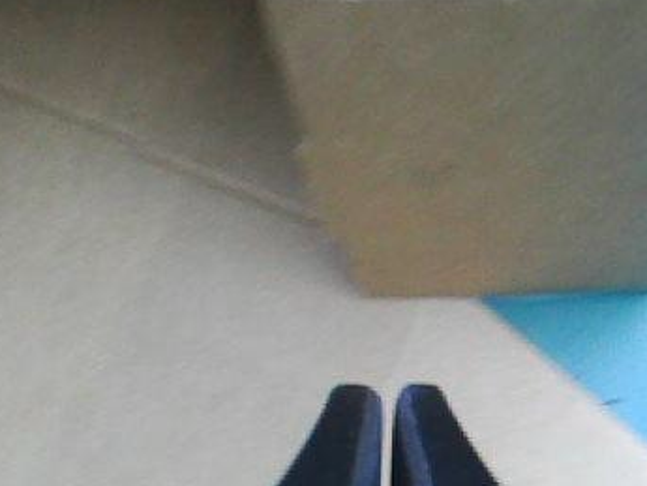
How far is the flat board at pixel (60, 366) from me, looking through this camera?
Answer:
31.3 cm
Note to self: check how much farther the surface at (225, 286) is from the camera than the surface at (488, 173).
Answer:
10.4 cm
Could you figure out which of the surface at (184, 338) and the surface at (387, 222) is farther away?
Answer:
The surface at (184, 338)
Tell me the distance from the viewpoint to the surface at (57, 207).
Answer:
32.9 cm
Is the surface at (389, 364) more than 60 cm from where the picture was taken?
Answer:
Nope
